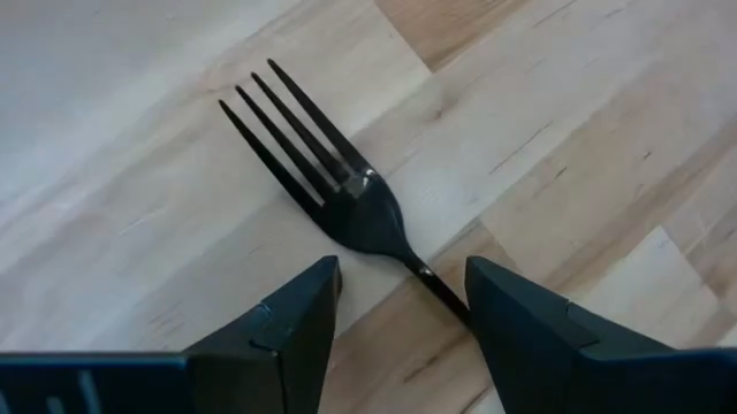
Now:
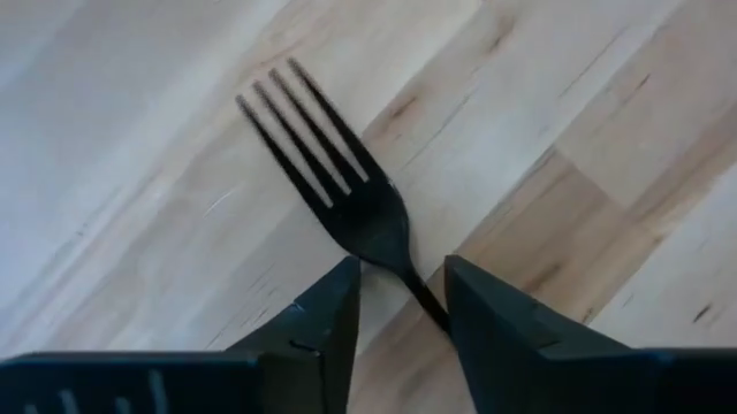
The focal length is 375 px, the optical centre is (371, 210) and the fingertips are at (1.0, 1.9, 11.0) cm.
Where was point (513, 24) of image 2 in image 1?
[455, 102]
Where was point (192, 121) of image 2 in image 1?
[125, 139]
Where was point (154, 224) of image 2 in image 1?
[56, 241]
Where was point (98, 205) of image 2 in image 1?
out of view
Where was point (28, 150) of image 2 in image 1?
out of view
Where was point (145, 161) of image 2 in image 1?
[61, 174]
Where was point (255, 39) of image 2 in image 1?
[208, 64]
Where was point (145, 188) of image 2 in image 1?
[52, 197]
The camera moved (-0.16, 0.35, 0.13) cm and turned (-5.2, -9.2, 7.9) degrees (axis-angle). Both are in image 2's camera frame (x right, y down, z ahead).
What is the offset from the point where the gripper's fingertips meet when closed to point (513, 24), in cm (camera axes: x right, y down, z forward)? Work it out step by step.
Same point in image 1: (455, 102)
Lens distortion: small
Corrected for the turn = (455, 102) rotated by (5.2, 9.2, -7.9) degrees = (505, 42)
Parallax in y = 42 - 24 = 18 px
Pixels from centre = 42 - 210 = -168 px
Depth = (focal length * move down - pixels from centre * move ahead) / parallax = (375 * 0.35 - (-168) * 0.13) / 18 = (131.25 - (-21.84)) / 18 = 153.09 / 18 = 8.5 cm
Right of the camera = (x - centre x) * depth / focal length = (513 - 371) * 8.5 / 375 = 3.2 cm
Down from the camera = (y - centre y) * depth / focal length = (24 - 210) * 8.5 / 375 = -4.2 cm
Offset = (right, down, depth) - fingertips = (3.2, -4.2, 8.5) - (1.0, 1.9, 11.0) = (2.2, -6.1, -2.5) cm
Is that point where the fingertips would close? no
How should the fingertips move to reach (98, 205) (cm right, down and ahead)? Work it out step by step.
Same point in image 1: out of view, so can't triangulate
Estimated depth ~ 10.0 cm
Right of the camera = (x - centre x) * depth / focal length = (98 - 371) * 10.0 / 375 = -7.3 cm
Down from the camera = (y - centre y) * depth / focal length = (205 - 210) * 10.0 / 375 = -0.1 cm
Offset = (right, down, depth) - fingertips = (-7.3, -0.1, 10.0) - (1.0, 1.9, 11.0) = (-8.3, -2.0, -1.0) cm
Is that point where the fingertips would close? no
